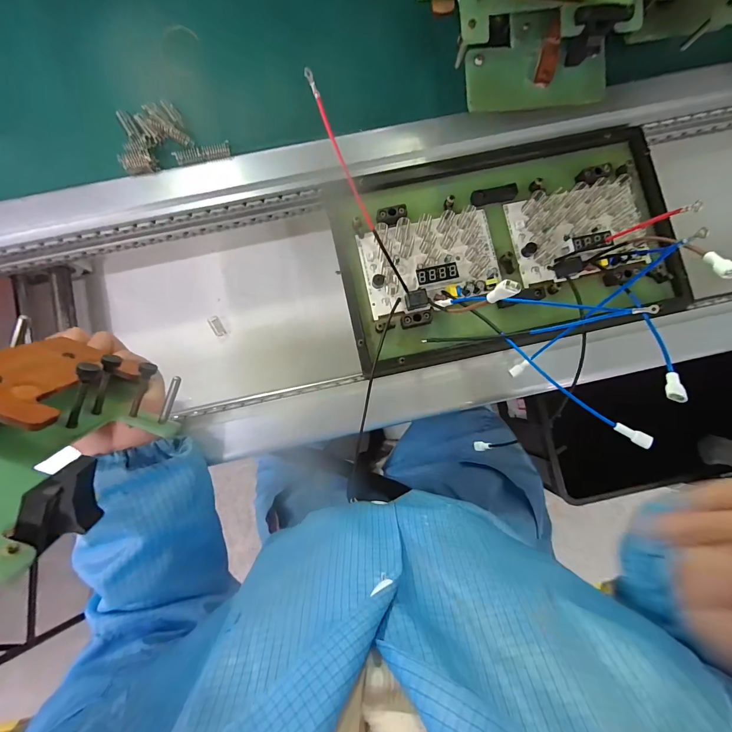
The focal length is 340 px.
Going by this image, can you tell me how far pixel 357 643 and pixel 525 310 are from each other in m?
0.311

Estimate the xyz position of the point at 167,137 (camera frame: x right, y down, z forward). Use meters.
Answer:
(-0.198, -0.228, 0.342)

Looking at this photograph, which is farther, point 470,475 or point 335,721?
point 470,475

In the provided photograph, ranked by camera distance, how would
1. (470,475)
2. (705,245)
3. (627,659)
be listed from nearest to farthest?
(627,659) → (470,475) → (705,245)

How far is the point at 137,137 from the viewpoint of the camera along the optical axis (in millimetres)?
339

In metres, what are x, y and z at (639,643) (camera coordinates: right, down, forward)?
(0.149, 0.151, 0.186)

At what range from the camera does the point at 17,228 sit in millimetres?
340

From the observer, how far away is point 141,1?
1.097ft

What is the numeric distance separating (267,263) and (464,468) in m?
0.378

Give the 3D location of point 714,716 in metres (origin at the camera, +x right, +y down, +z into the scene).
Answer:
(0.156, 0.157, 0.154)

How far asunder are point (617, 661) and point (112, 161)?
0.574m

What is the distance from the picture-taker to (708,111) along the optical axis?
0.374 m

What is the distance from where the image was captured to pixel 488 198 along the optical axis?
350 mm

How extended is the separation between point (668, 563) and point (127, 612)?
1.256 feet

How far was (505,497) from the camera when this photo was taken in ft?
1.386

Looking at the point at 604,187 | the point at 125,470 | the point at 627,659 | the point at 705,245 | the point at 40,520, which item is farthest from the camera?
the point at 705,245

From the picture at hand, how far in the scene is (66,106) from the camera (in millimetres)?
338

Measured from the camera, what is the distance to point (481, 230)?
357 mm

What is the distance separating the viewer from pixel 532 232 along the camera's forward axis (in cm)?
35.2

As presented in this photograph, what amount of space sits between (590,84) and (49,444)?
1.699ft

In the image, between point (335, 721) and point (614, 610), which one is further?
point (614, 610)

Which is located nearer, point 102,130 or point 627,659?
point 627,659

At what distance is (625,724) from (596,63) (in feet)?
1.610
